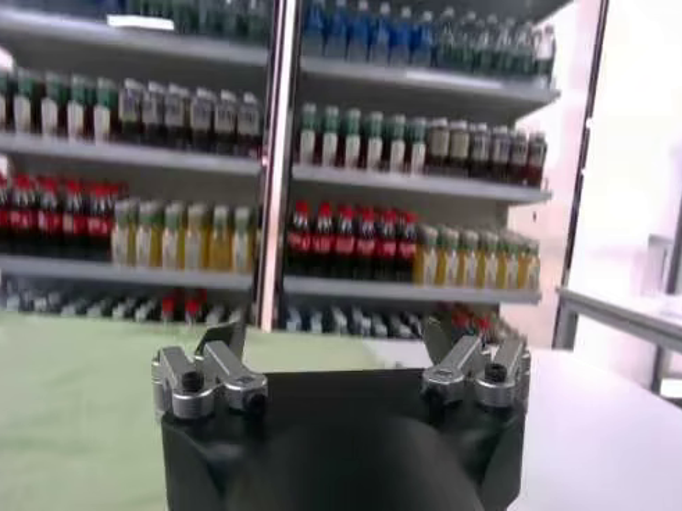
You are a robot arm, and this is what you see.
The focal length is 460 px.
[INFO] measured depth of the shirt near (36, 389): 0.4 m.
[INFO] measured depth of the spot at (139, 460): 0.3 m.
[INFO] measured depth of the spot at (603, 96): 2.2 m.
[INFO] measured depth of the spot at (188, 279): 1.4 m.
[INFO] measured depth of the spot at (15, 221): 1.4 m.
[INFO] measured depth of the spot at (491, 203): 1.9 m.
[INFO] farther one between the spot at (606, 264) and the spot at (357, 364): The spot at (606, 264).
